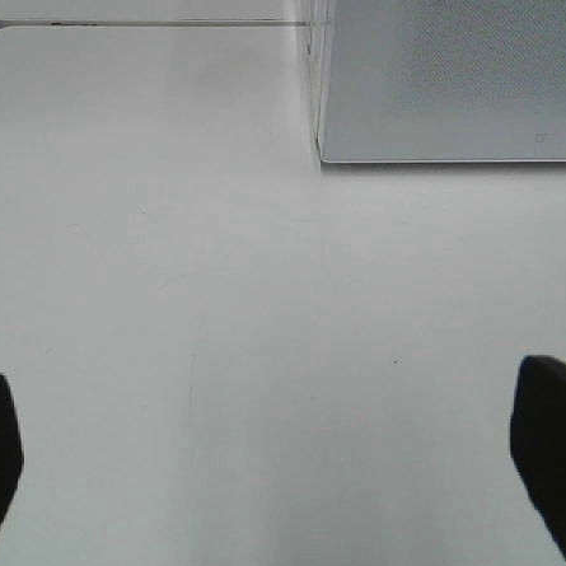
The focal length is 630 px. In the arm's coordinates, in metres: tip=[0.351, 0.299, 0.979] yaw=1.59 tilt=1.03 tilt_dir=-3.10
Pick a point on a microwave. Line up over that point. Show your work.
Microwave: pixel (417, 82)
Going straight down, the gripper lands: below the image
Offset right in the image ≈ 0.111 m
Offset up in the image ≈ 0.358 m
Image right, in the arm's axes = (cos(yaw), sin(yaw)) = (cos(1.59), sin(1.59)) = (-0.019, 1.000)
Image up, in the arm's axes = (-sin(yaw), cos(yaw)) = (-1.000, -0.019)
Move = offset right * image right + offset up * image up = 0.111 * (-0.019, 1.000) + 0.358 * (-1.000, -0.019) = (-0.360, 0.104) m
Goal = tip + move = (0.351, 0.299) + (-0.360, 0.104) = (-0.009, 0.403) m
Length of the move = sqrt((-0.360)^2 + 0.104^2) = 0.375 m
Lined up before moving (within 0.02 m)? 0.375 >= 0.02, so no
